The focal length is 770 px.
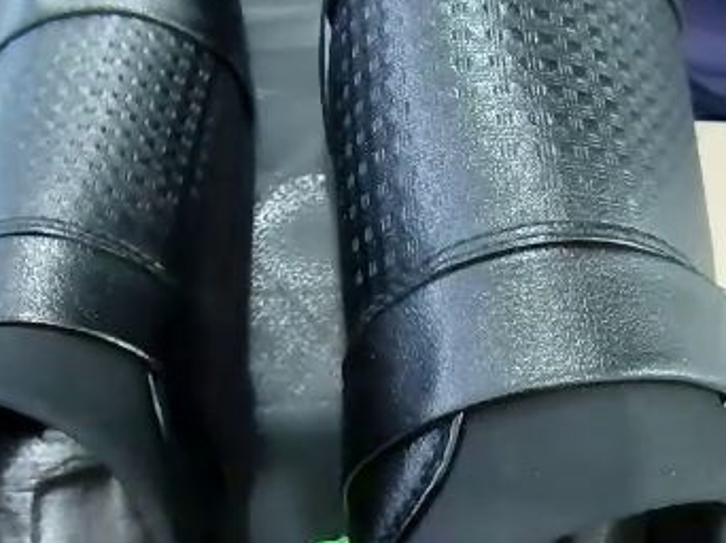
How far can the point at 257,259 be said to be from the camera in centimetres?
21.9

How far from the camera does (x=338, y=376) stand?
8.56 inches

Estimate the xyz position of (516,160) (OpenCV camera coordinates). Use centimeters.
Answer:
(2.2, -1.6, 10.9)

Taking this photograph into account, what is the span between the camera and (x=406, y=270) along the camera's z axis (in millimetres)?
110

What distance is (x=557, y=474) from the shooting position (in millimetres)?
90

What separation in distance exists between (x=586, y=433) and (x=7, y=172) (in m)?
0.129

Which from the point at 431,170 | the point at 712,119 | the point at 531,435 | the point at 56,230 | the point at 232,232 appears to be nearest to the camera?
the point at 531,435

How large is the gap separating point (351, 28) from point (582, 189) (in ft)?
0.166

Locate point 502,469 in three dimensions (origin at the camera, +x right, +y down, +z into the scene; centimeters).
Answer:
(1.7, 2.4, 9.2)

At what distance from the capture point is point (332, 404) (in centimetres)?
21.6

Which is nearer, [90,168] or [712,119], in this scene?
[90,168]

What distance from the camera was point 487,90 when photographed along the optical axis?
0.113 meters

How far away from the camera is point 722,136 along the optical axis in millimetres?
366

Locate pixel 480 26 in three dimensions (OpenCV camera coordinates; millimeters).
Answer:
(18, -39, 117)

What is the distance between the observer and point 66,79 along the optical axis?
0.559ft

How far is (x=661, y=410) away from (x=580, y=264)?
0.88 inches

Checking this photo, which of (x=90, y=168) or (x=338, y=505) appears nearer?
(x=90, y=168)

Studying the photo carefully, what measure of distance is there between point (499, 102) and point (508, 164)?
11mm

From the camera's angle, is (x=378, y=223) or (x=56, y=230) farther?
(x=56, y=230)

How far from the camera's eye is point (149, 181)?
16.5 cm

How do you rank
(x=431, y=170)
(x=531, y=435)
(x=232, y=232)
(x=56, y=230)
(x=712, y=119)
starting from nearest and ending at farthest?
(x=531, y=435), (x=431, y=170), (x=56, y=230), (x=232, y=232), (x=712, y=119)

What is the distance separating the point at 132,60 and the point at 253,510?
0.411 ft
